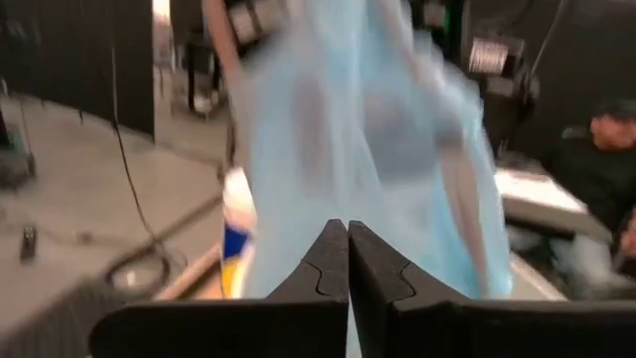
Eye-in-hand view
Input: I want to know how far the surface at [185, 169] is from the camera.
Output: The camera is 108.5 in from the surface at [185, 169].
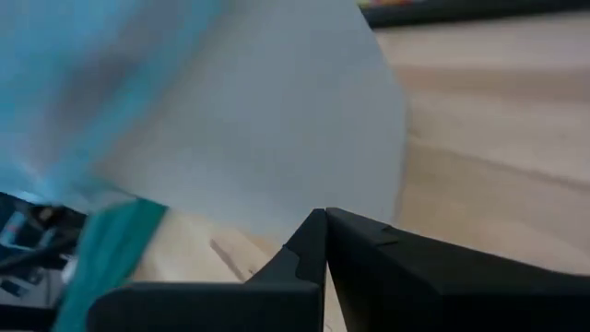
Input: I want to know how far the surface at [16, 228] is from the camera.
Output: The camera is 75.3 in from the surface at [16, 228].
